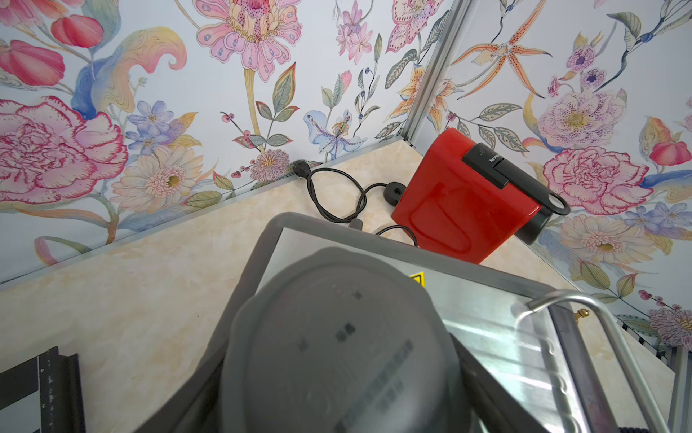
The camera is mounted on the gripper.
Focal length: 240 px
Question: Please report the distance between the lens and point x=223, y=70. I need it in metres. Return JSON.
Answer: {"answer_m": 0.350}

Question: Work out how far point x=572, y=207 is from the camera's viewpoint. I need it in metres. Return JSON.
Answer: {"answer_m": 0.537}

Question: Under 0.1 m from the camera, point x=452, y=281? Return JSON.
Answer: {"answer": false}

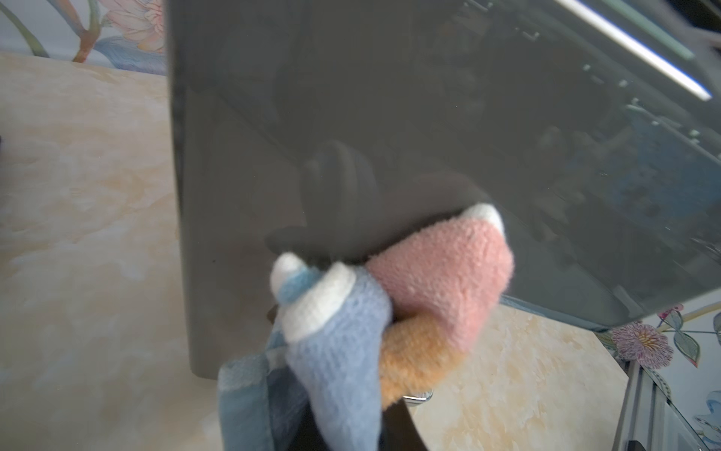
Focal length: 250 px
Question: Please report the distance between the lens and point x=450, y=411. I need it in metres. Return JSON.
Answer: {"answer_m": 0.286}

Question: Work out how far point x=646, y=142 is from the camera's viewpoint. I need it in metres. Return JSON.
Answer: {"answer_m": 0.060}

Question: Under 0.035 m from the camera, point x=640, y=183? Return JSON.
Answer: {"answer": false}

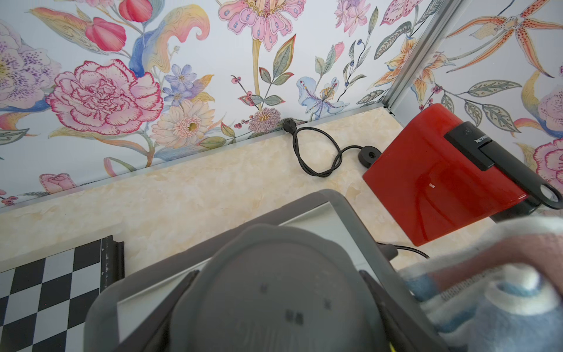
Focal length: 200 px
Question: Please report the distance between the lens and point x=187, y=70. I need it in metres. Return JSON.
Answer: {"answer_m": 0.346}

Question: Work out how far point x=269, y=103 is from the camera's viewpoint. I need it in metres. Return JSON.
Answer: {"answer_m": 0.484}

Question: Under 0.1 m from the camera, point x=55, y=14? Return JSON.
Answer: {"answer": false}

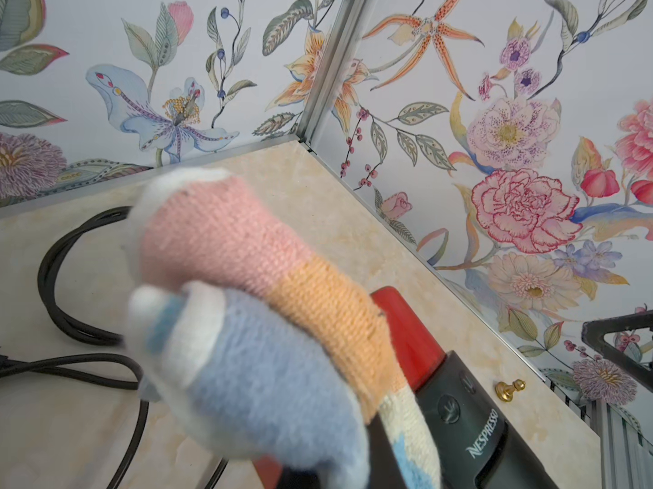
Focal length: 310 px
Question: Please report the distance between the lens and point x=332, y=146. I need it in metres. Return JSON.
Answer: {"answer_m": 0.672}

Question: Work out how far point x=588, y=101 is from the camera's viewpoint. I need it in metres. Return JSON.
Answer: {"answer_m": 0.387}

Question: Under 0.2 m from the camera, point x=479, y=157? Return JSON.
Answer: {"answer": false}

